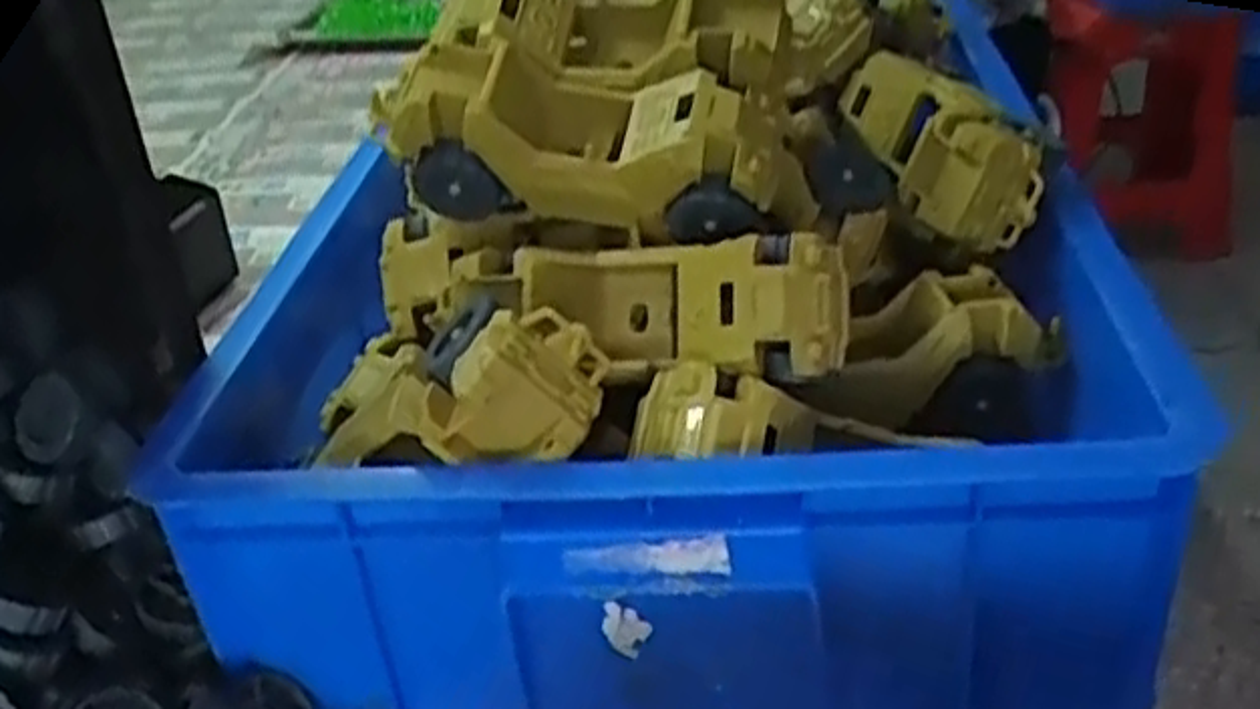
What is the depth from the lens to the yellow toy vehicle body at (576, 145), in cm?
50.3
